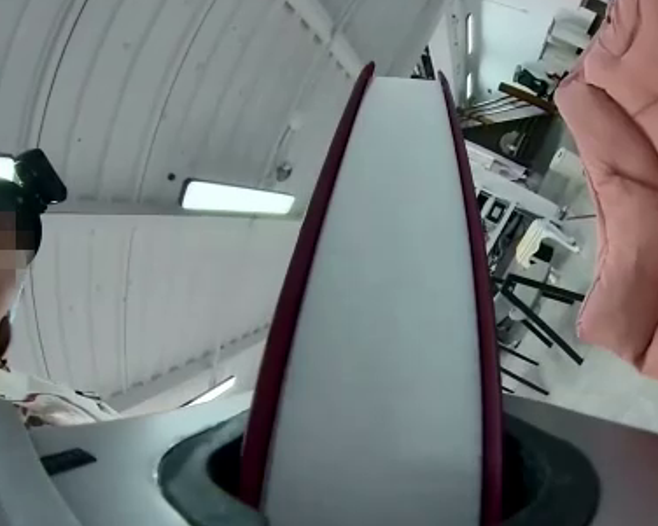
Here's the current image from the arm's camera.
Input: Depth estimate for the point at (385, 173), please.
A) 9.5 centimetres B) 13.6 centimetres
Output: A
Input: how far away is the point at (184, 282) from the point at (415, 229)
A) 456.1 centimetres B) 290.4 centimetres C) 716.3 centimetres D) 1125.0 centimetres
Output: B
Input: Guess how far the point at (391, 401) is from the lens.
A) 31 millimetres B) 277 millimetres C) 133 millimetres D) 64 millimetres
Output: D
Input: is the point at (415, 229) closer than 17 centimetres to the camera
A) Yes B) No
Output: A
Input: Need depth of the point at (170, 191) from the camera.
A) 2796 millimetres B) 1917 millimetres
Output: B
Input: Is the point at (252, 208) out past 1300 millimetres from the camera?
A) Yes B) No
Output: A
